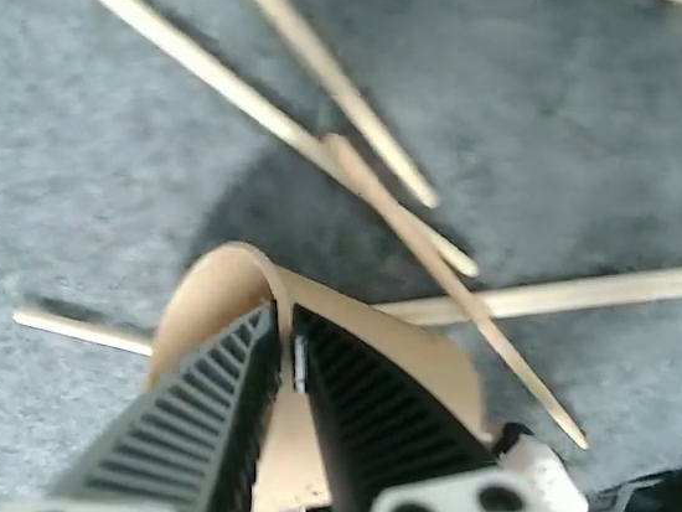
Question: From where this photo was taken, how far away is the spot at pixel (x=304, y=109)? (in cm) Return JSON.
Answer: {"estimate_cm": 16.2}

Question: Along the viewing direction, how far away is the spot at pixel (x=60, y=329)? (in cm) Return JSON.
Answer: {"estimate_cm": 19.5}

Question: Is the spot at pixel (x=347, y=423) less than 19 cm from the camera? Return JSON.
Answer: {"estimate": true}

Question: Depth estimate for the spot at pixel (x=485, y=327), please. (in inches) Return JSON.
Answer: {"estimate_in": 8.3}

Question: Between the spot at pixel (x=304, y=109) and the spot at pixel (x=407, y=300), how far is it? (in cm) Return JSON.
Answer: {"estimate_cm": 8.0}

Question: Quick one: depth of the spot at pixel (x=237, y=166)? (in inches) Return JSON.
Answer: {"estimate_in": 6.7}

